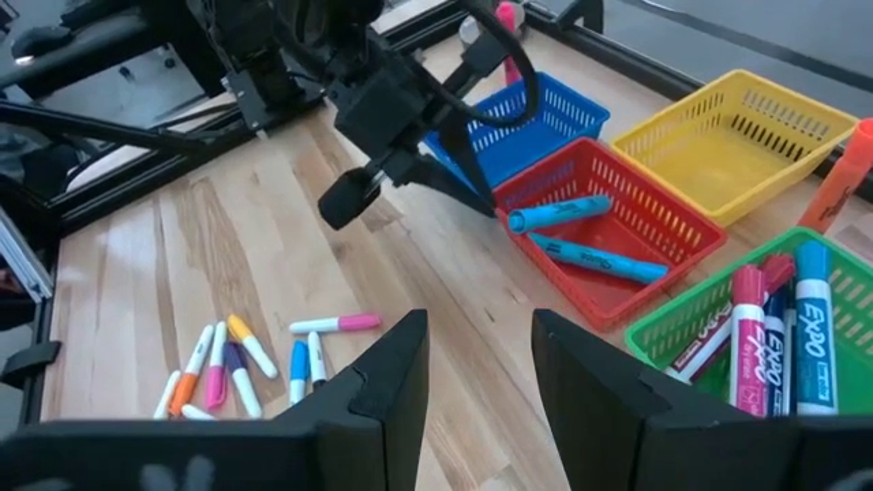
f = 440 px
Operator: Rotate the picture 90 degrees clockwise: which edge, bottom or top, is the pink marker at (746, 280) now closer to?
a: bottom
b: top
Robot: a
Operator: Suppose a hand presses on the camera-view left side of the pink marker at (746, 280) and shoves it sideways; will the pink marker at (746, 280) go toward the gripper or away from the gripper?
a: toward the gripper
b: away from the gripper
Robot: b
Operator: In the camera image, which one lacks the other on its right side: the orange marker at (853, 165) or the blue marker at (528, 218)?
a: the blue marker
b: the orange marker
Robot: b
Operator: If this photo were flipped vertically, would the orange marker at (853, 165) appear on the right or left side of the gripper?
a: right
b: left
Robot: a
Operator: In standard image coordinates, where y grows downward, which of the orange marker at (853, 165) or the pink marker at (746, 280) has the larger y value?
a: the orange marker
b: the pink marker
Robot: b
